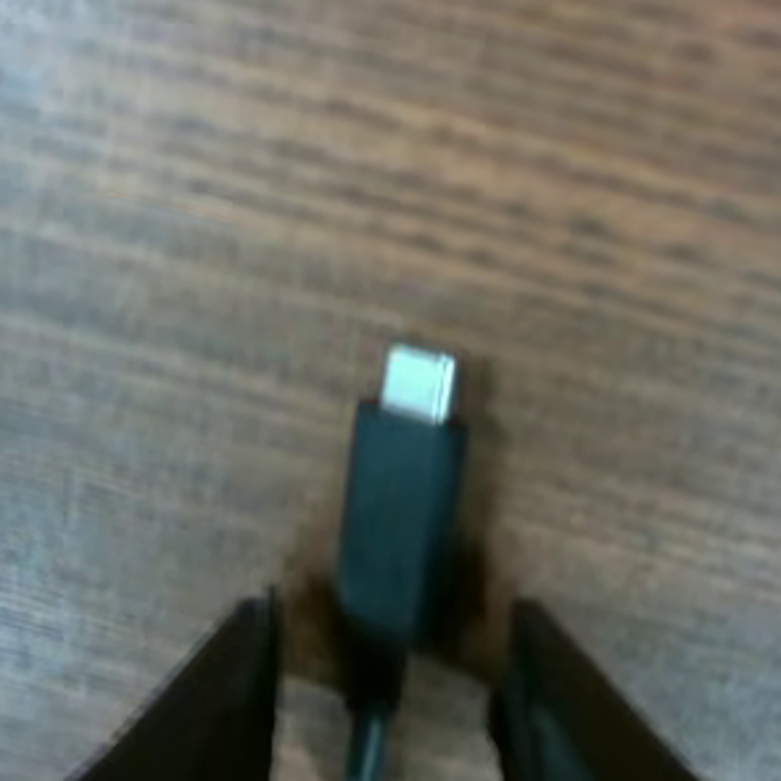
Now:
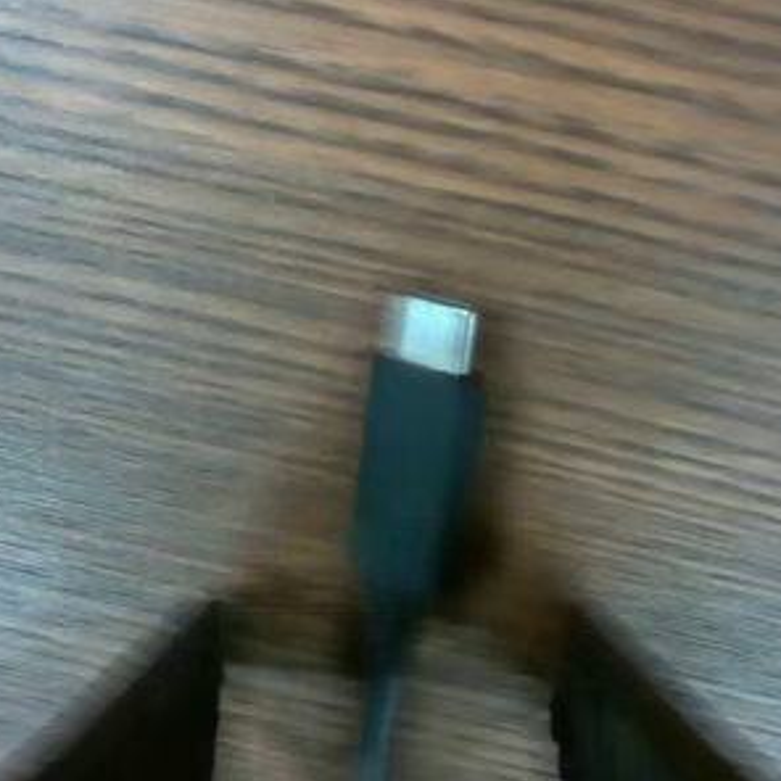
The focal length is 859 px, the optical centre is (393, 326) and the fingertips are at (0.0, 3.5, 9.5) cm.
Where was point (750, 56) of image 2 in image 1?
[748, 168]
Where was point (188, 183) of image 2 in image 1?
[219, 261]
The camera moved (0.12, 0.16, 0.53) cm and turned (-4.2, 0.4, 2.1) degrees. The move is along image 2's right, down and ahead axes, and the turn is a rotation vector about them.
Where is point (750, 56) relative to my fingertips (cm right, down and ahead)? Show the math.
Same point in image 1: (748, 168)
Lens distortion: small
With the camera's turn undone = (748, 168) rotated by (4.2, -0.4, -2.1) degrees = (740, 89)
Shift in y = 89 - 56 = 33 px
Pixels from centre = 89 - 326 = -237 px
Depth = (focal length * move down - pixels from centre * move ahead) / shift = (859 * 0.16 - (-237) * 0.53) / 33 = (137.44 - (-125.61)) / 33 = 263.05 / 33 = 8.0 cm
Right of the camera = (x - centre x) * depth / focal length = (750 - 393) * 8.0 / 859 = 3.3 cm
Down from the camera = (y - centre y) * depth / focal length = (56 - 326) * 8.0 / 859 = -2.5 cm
Offset = (right, down, depth) - fingertips = (3.3, -2.5, 8.0) - (0.0, 3.5, 9.5) = (3.3, -6.0, -1.5) cm
Would the fingertips close on that exact spot? no
